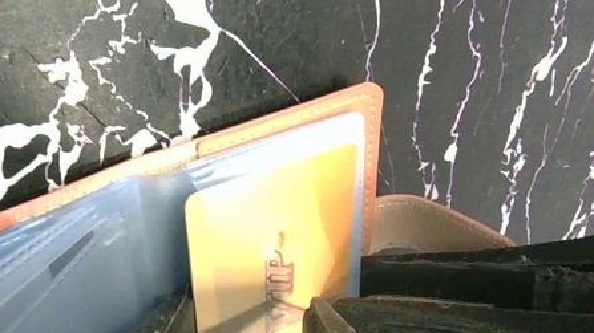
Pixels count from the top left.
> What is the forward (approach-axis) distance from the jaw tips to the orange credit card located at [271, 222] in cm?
1.3
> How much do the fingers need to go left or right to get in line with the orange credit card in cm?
0.6 right
